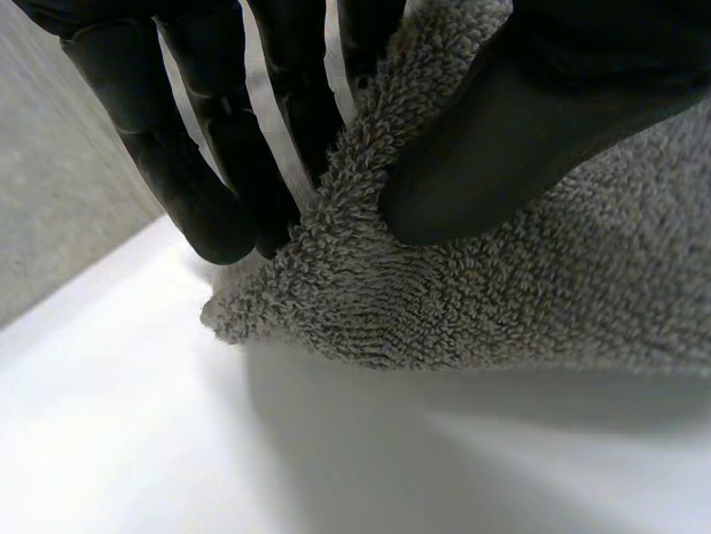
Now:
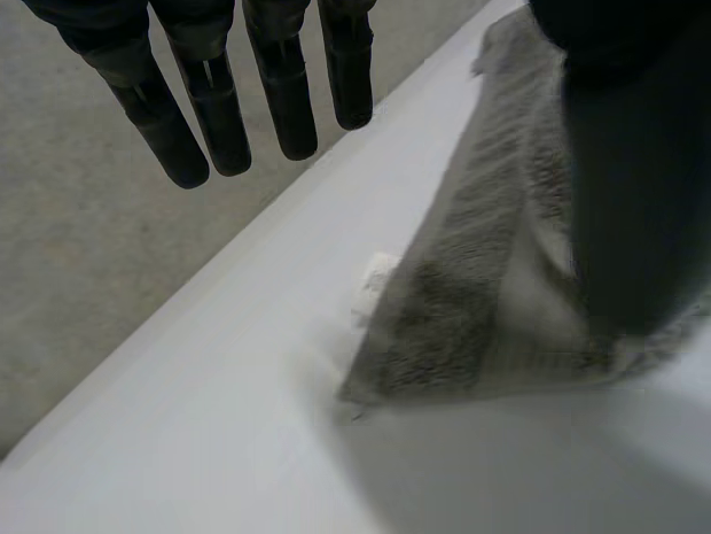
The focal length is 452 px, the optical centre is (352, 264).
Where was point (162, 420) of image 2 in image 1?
out of view
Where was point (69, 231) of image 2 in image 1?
out of view
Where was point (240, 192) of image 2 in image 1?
[91, 218]
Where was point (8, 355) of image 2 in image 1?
out of view
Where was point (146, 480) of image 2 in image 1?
out of view
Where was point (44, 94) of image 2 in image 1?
out of view
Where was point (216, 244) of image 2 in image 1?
[48, 283]
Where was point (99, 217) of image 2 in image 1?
out of view
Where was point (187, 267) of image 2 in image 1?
[0, 312]
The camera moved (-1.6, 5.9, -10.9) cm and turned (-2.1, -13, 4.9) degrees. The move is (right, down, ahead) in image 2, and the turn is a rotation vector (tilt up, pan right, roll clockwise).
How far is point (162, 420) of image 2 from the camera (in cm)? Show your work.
Same point in image 1: out of view, so can't triangulate
Depth by eye ≈ 33.5 cm
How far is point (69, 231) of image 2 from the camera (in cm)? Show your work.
Same point in image 1: out of view, so can't triangulate
Depth by eye ≈ 61.5 cm
